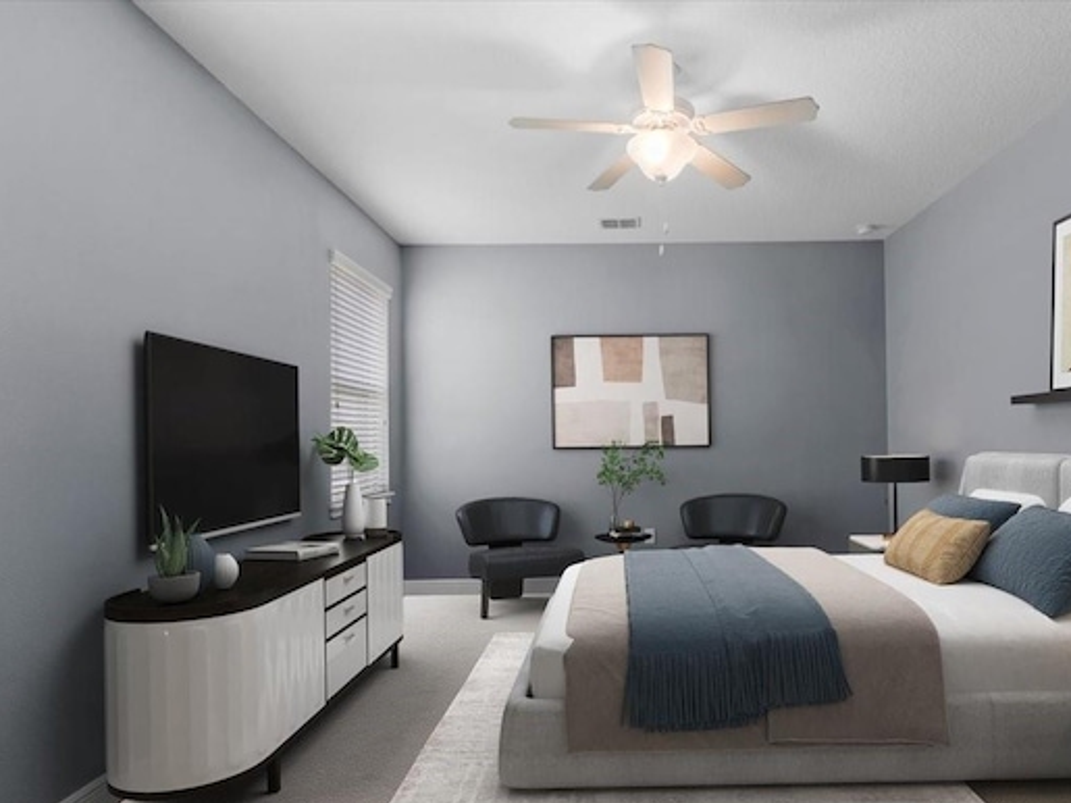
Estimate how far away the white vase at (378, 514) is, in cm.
442.2
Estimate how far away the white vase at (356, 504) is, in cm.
425.4
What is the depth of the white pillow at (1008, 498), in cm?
399.7
